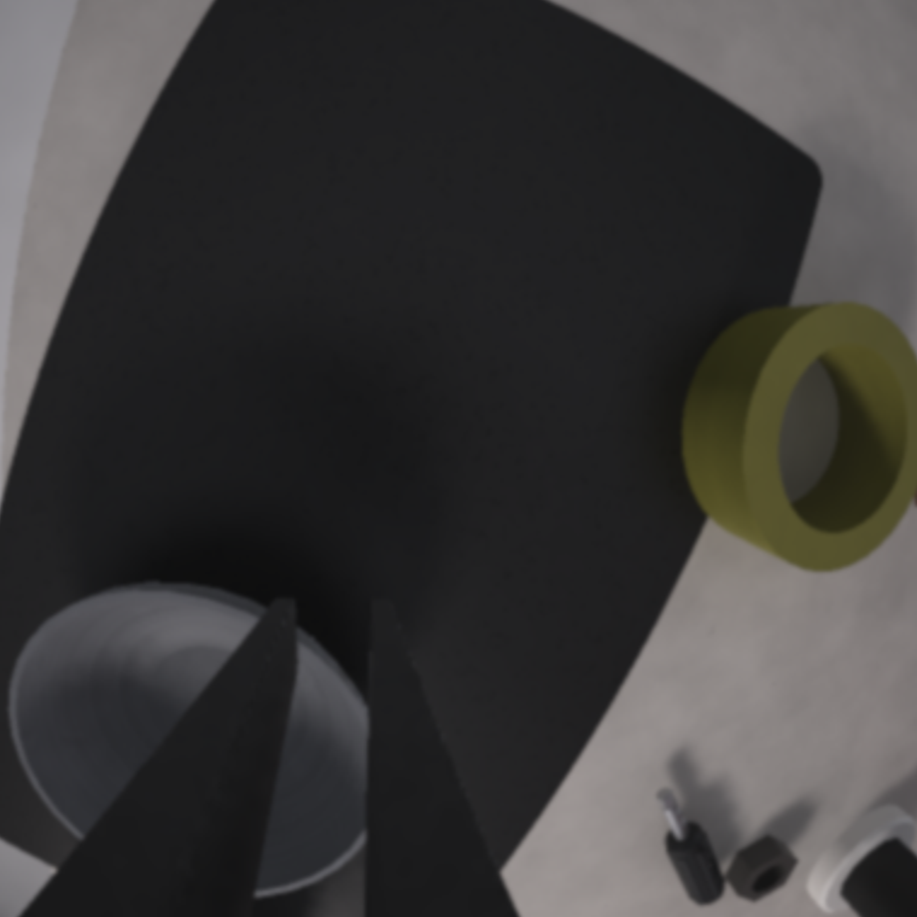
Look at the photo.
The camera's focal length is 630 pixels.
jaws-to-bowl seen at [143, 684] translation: left: 96 millimetres / down: 87 millimetres / forward: 114 millimetres
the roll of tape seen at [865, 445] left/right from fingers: right: 229 millimetres
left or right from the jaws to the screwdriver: right
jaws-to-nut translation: right: 223 millimetres / down: 238 millimetres / forward: 107 millimetres
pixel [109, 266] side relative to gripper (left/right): left
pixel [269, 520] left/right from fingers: left: 35 millimetres
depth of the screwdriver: 246 millimetres
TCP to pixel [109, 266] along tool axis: 122 millimetres
